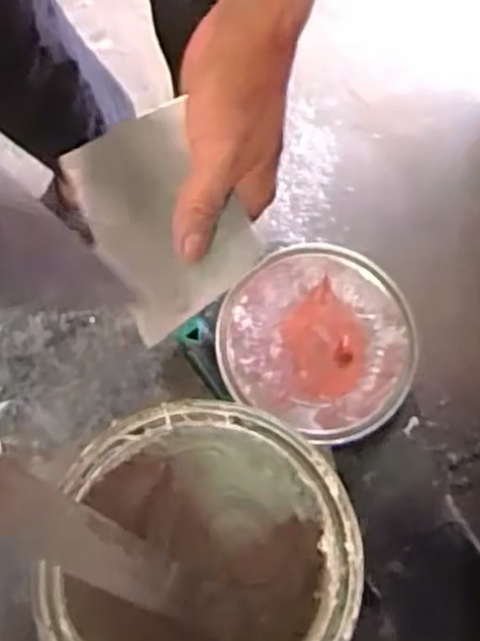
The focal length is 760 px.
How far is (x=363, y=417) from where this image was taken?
0.581 metres

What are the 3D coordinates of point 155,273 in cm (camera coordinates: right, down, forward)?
(-4.7, -2.6, 43.1)

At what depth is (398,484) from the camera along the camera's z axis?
0.583 metres

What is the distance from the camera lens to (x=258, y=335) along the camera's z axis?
585mm

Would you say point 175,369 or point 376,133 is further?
point 376,133

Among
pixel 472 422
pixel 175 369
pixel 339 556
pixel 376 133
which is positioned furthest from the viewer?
pixel 376 133

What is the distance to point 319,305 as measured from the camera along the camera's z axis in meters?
0.590

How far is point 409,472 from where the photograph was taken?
0.582 meters

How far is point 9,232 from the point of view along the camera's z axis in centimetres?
36.5

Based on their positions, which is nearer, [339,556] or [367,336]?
[339,556]

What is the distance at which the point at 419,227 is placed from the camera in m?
1.096

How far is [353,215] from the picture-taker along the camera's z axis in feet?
3.577

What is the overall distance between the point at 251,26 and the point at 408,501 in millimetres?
366

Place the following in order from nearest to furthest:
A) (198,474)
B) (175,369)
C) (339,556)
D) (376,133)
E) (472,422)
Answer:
1. (339,556)
2. (198,474)
3. (175,369)
4. (472,422)
5. (376,133)

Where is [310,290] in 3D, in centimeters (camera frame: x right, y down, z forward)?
(5.5, -2.3, 59.4)

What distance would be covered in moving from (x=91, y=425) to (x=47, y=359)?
0.063 m

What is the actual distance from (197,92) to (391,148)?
2.550ft

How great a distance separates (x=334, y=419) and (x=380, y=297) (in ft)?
0.339

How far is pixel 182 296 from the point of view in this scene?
424 millimetres

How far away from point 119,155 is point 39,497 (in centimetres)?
19.1

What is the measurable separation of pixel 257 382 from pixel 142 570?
0.174 m

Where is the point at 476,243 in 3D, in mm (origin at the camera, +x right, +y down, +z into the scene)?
(344, -112, 1092)

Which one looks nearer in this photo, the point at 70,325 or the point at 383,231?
the point at 70,325
